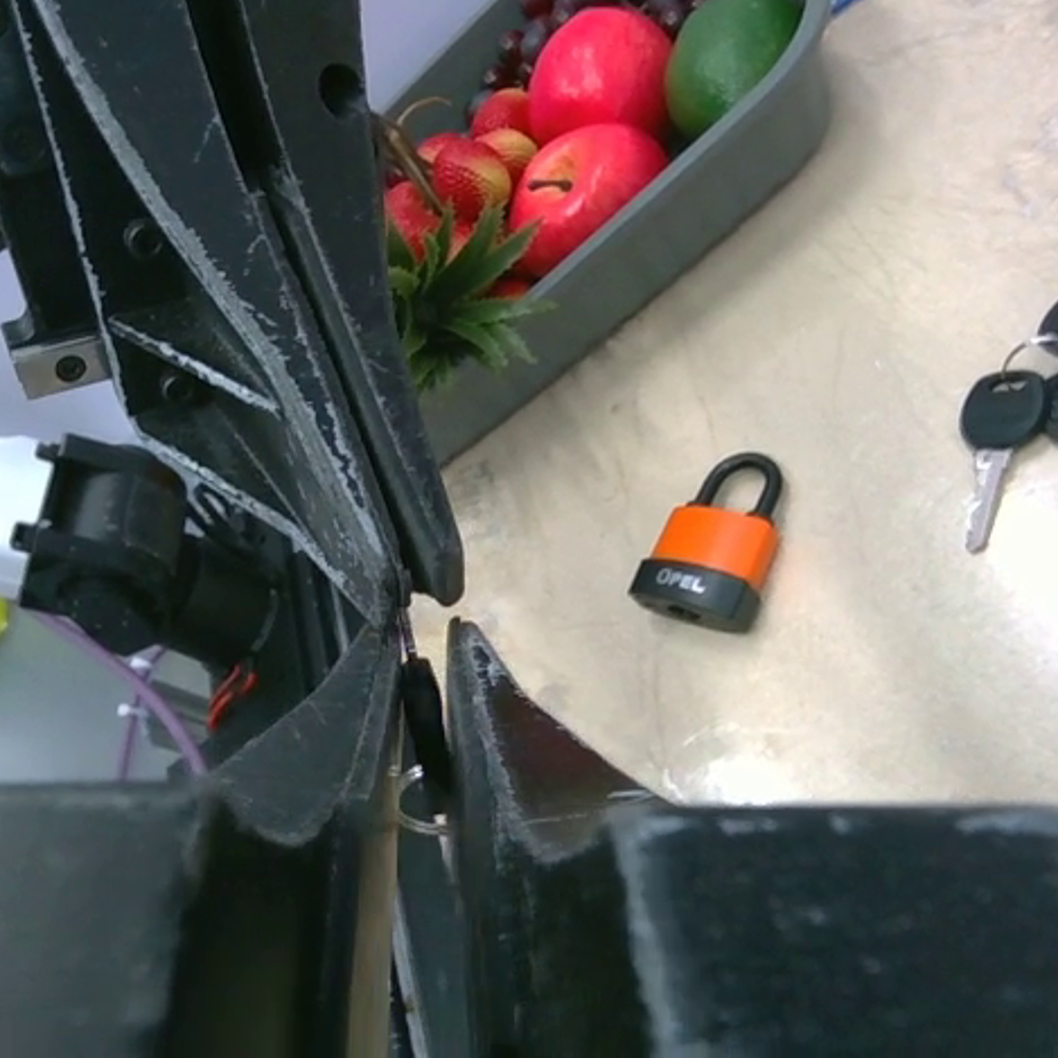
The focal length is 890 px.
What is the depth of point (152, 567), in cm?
41.3
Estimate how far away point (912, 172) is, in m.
0.36
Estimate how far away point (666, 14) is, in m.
0.45
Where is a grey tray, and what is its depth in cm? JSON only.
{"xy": [763, 143], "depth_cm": 37.3}
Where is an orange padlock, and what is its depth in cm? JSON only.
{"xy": [702, 574], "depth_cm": 32.3}
